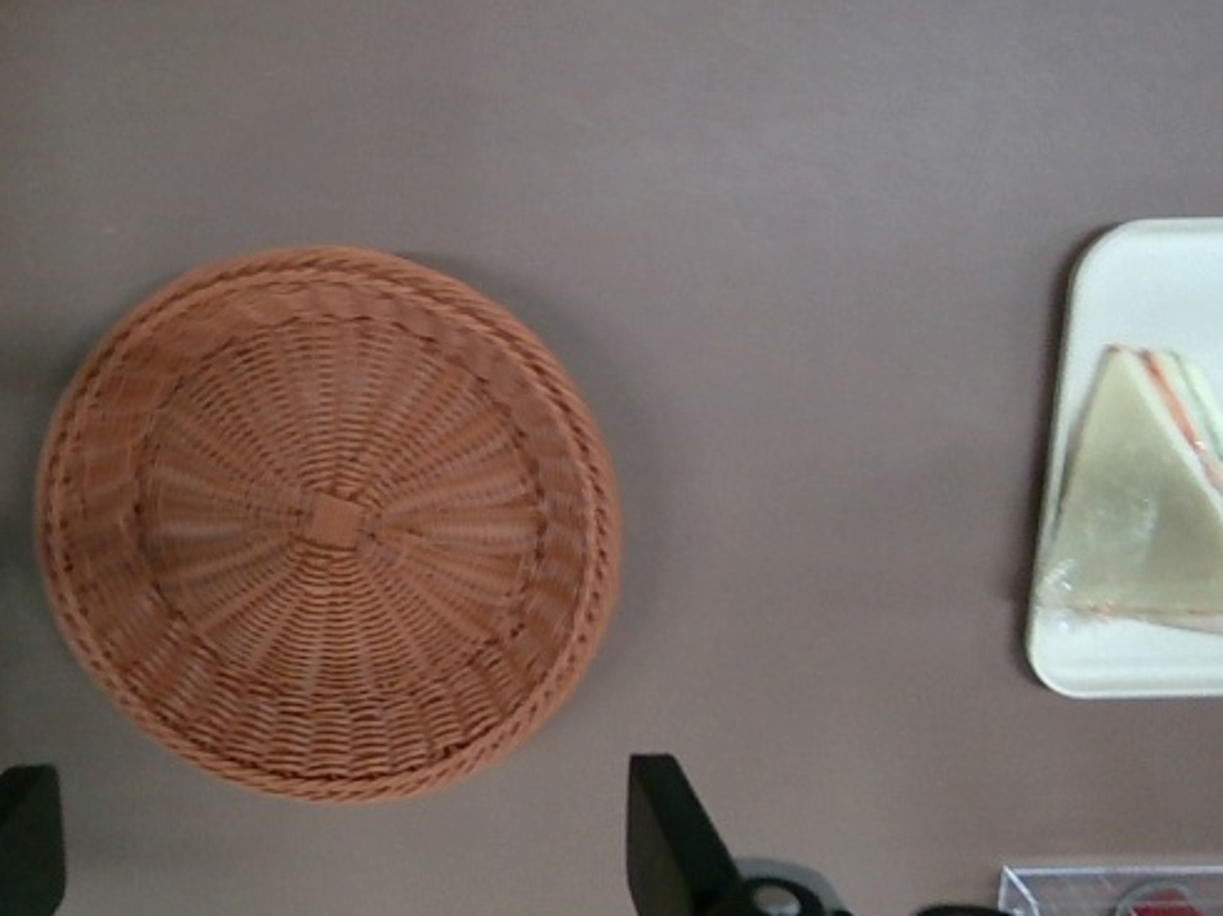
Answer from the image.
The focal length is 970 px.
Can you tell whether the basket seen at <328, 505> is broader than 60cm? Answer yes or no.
No
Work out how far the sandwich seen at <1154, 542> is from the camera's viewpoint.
21in
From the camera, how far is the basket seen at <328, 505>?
21in
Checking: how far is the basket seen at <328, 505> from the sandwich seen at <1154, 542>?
18in
